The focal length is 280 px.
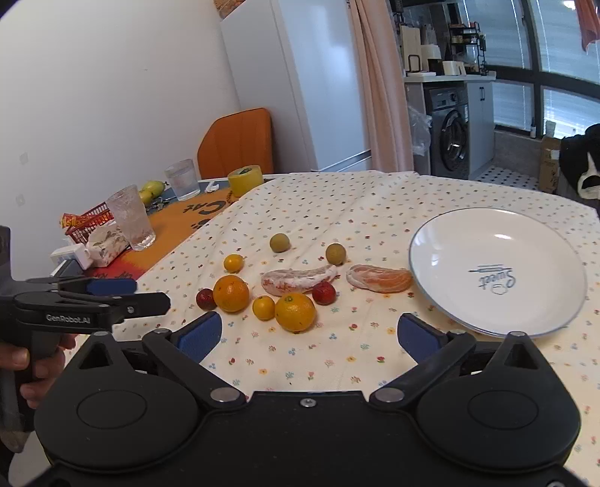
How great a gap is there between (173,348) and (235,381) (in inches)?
7.19

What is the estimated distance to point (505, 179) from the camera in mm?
1941

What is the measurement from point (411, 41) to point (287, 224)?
1577 millimetres

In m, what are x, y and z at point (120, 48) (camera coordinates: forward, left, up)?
(0.822, 0.876, 0.927)

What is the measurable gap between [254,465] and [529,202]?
52.3 cm

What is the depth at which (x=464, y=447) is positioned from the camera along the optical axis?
35 millimetres

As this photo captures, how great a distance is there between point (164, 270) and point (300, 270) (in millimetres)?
233

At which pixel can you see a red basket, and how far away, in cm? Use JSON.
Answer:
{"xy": [89, 221], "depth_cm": 55.6}

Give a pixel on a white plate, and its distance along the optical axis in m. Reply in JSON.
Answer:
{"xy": [450, 240], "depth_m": 0.305}

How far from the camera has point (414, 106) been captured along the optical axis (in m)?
1.385

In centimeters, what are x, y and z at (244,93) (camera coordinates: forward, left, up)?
(120.3, 31.5, 76.3)

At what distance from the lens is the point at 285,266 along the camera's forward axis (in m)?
0.361

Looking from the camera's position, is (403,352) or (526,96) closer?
(403,352)

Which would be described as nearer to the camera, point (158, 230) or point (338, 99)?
point (158, 230)

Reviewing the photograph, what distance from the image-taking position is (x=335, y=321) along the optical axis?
269mm

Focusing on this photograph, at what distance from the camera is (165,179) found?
121.3 cm

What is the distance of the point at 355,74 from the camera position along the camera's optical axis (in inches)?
40.87

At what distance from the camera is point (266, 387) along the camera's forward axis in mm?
219

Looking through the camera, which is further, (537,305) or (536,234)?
(536,234)
